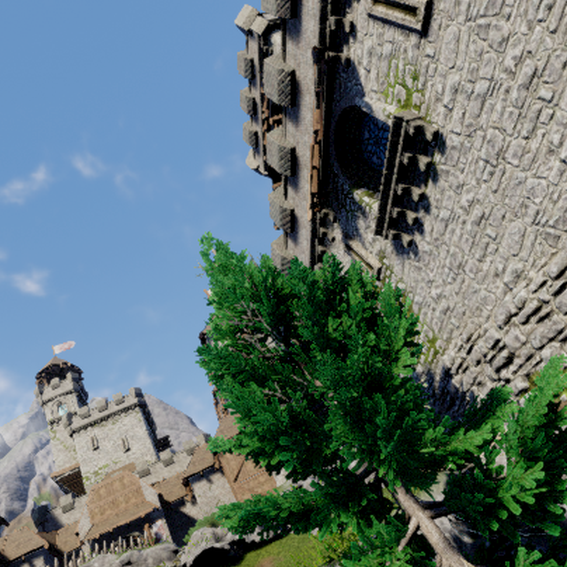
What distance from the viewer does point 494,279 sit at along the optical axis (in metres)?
12.8

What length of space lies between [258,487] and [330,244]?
69.8ft

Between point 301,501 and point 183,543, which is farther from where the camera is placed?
point 183,543

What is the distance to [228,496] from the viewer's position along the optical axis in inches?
1379

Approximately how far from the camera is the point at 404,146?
13.8 metres

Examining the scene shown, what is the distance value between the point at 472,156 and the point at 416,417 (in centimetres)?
1037

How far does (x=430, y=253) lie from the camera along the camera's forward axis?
585 inches

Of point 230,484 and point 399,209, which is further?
point 230,484

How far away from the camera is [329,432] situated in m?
4.49

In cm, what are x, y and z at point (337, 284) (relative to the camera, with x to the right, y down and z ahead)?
(62, 4, 538)

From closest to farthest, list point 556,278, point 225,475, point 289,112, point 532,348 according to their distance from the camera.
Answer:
point 556,278 → point 532,348 → point 289,112 → point 225,475

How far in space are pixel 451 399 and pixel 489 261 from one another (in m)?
5.10

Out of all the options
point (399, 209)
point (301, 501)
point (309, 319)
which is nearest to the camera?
point (301, 501)

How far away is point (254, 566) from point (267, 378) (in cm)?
1775

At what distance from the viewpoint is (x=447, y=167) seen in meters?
13.1

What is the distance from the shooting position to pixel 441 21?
1189 cm

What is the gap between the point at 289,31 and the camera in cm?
1733

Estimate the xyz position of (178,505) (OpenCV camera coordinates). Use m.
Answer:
(-9.20, 19.55, 37.22)

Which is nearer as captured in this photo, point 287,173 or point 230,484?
point 287,173

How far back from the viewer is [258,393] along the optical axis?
14.1 ft

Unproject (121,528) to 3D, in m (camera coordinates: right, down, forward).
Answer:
(-12.86, 19.44, 33.22)

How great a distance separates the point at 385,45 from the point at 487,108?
408 cm

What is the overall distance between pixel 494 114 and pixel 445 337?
282 inches
